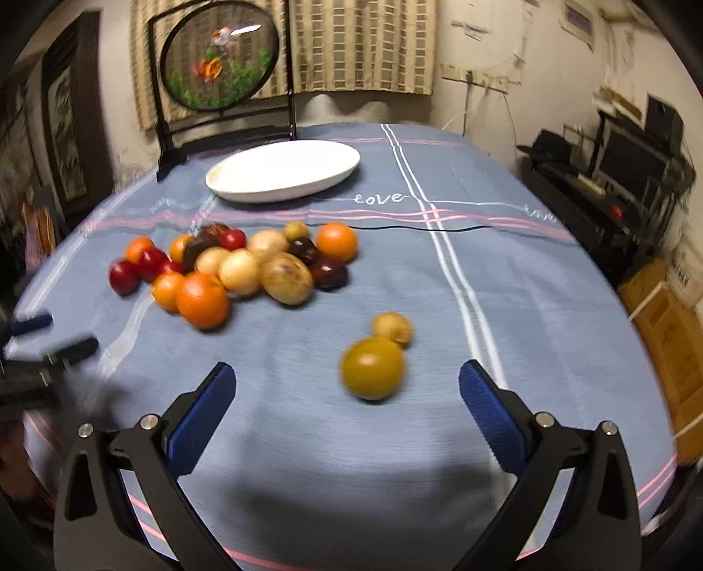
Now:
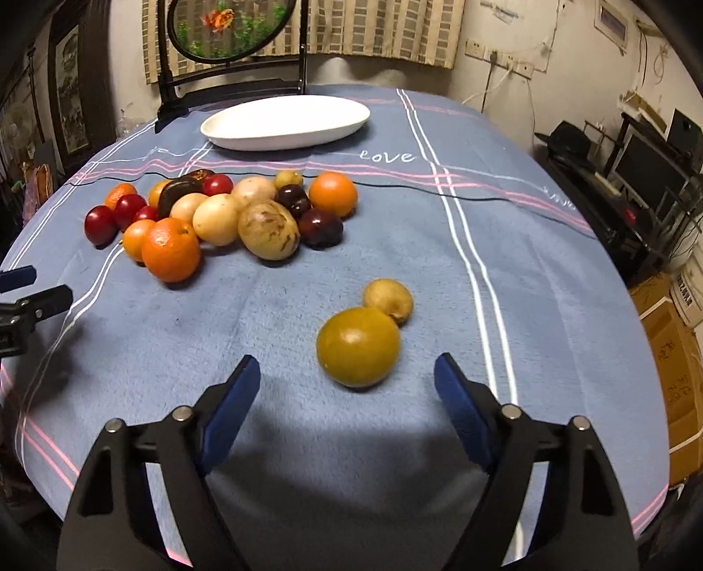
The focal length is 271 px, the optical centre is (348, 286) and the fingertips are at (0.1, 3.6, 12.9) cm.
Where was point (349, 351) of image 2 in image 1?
[367, 372]
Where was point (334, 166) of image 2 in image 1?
[333, 213]
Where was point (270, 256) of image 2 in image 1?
[291, 301]
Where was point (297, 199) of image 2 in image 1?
[307, 249]
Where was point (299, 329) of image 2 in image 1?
[323, 359]
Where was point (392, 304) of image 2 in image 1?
[395, 332]
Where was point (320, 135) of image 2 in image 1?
[319, 184]
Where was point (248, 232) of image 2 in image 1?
[271, 282]
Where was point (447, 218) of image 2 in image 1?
[437, 251]
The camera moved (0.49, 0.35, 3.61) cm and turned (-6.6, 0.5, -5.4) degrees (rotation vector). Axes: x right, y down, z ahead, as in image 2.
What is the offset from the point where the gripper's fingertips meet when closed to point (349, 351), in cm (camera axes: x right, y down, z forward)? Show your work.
Match in image 1: (367, 372)
Lens distortion: too large to triangulate
Depth ≈ 11.2 cm
Right of the camera = (x - centre x) × depth / focal length = (349 - 348) × 11.2 / 271 = 0.0 cm
Down from the camera = (y - centre y) × depth / focal length = (351 - 286) × 11.2 / 271 = 2.7 cm
From the fingertips = (right, down, depth) - fingertips = (0.0, 2.7, 11.2) - (0.1, 3.6, 12.9) = (-0.1, -0.9, -1.7) cm
Between the fingers? maybe
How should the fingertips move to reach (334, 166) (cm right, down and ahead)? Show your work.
Match in image 1: (333, 213)
Lens distortion: too large to triangulate
Depth ≈ 27.5 cm
Right of the camera ≈ -1.5 cm
Down from the camera ≈ -13.1 cm
From the fingertips = (right, down, depth) - fingertips = (-1.5, -13.1, 27.5) - (0.1, 3.6, 12.9) = (-1.6, -16.7, 14.6) cm
Between the fingers? no
